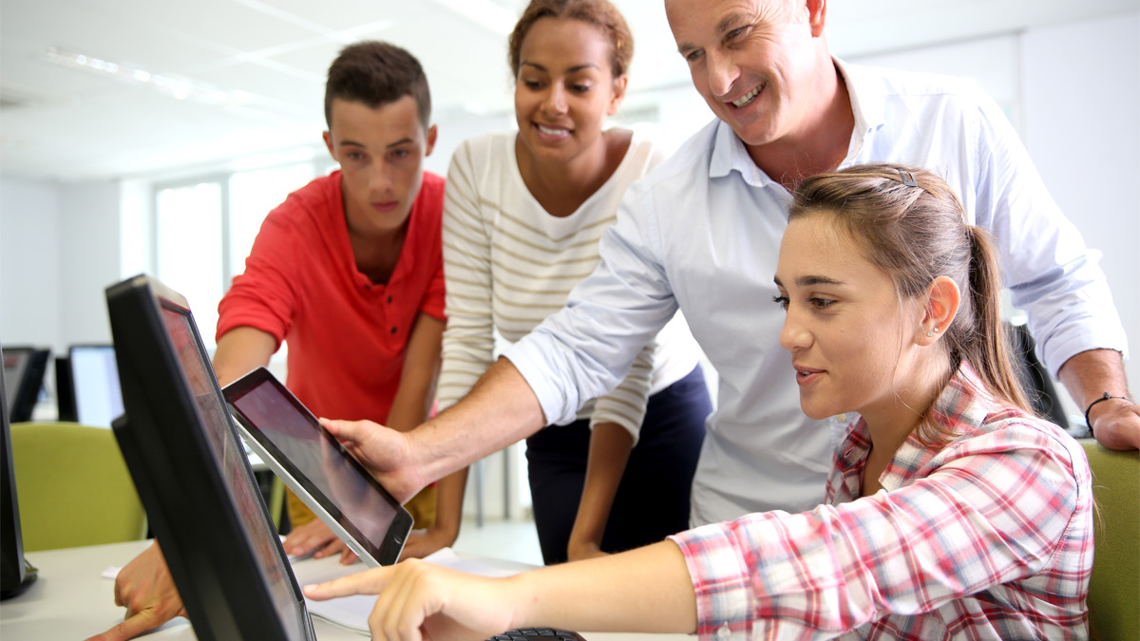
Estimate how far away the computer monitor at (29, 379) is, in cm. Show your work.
Opposite edges: (26, 346), (28, 421)
True size ≈ 31.5 cm
Size in the image = sqrt((28 - 26)^2 + (421 - 346)^2) = 75 px
Focal length ≈ 820 px
Distance from the camera = focal length * true size / size in the image = 820 * 31.5 / 75 = 344.4 cm
